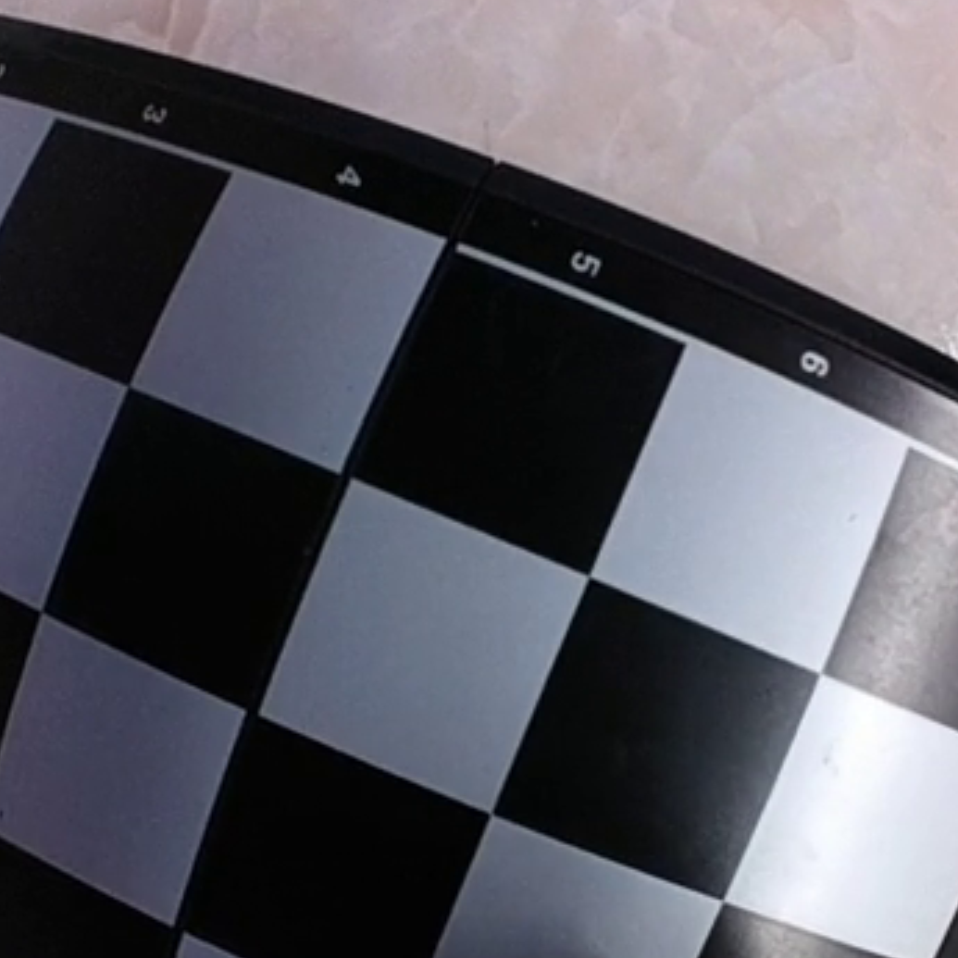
Query: Does the black square at (x=523, y=404) measure wider than 1 centimeter across?
Result: Yes
Query: how far is it the board at (x=342, y=606) to the black square at (x=523, y=404)
(Unit: centimetres) Number only.
Result: 3.3
Query: Please report the distance between the lens and the black square at (x=523, y=404). (Unit: centimetres) Number only.
Result: 11.8
